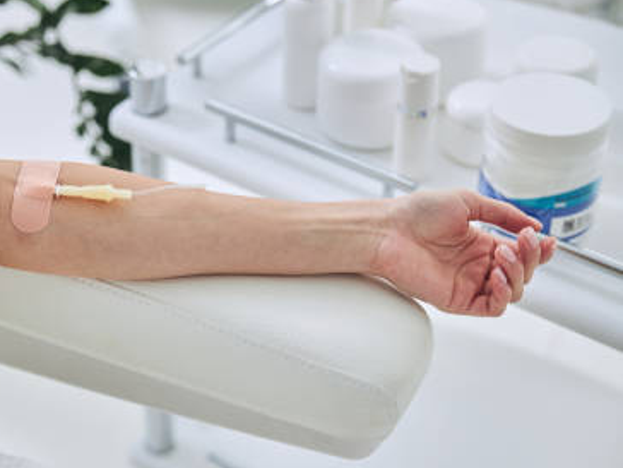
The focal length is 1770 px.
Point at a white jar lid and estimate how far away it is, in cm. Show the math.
Pixel: (550, 115)
Endpoints: (490, 108), (610, 120)
Size in the image = √((610 − 490)² + (120 − 108)²) = 121 px
Real size ≈ 9.1 cm
Distance = focal length × real size ÷ size in the image = 1770 × 9.1 ÷ 121 = 133.1 cm
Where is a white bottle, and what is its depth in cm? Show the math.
Pixel: (416, 117)
Endpoints: (411, 177), (421, 55)
Size in the image = √((421 − 411)² + (177 − 55)²) = 122 px
Real size ≈ 9.7 cm
Distance = focal length × real size ÷ size in the image = 1770 × 9.7 ÷ 122 = 140.7 cm
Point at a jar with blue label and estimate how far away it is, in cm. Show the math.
Pixel: (546, 150)
Endpoints: (539, 74), (555, 235)
Size in the image = √((555 − 539)² + (235 − 74)²) = 162 px
Real size ≈ 12.2 cm
Distance = focal length × real size ÷ size in the image = 1770 × 12.2 ÷ 162 = 133.3 cm
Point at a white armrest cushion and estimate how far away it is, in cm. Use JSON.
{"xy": [202, 345], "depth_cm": 131.1}
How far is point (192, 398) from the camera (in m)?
1.345
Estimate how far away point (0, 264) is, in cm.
137.3
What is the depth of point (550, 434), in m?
1.565
